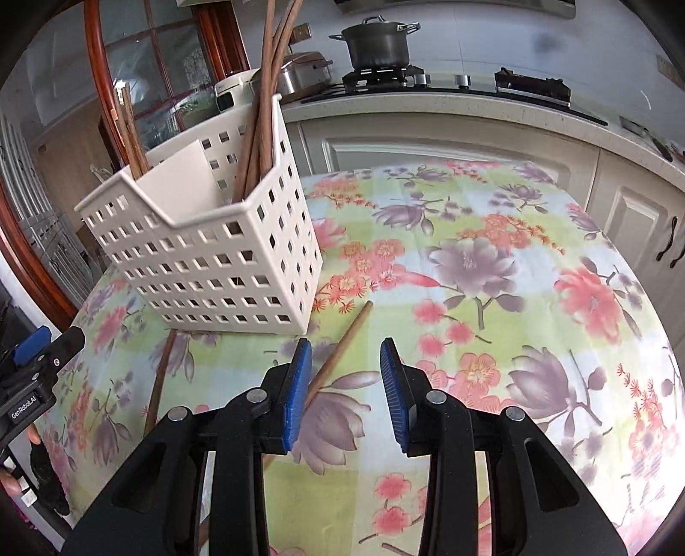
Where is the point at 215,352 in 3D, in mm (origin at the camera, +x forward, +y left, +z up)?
(189, 103, -56)

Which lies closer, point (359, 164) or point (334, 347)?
point (334, 347)

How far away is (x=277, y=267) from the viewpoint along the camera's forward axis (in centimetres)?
14.0

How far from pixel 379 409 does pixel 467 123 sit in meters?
0.54

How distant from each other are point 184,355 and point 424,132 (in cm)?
58.3

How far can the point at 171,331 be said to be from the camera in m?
0.21

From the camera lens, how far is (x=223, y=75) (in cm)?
108.0

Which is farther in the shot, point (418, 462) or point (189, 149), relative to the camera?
point (189, 149)

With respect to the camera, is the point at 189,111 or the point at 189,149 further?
the point at 189,111

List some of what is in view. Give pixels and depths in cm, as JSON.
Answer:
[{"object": "white holder", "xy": [214, 265], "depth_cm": 13.8}]

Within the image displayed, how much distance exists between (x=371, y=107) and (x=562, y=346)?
56.6cm

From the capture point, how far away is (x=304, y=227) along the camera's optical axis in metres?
0.18

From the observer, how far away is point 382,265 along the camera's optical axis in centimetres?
22.3

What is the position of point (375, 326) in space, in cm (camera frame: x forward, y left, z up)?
(18.0, -2.2, -3.1)

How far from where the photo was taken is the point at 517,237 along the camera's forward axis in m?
0.22

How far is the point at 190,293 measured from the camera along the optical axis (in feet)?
0.53

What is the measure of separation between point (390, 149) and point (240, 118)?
507mm

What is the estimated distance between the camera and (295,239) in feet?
0.55
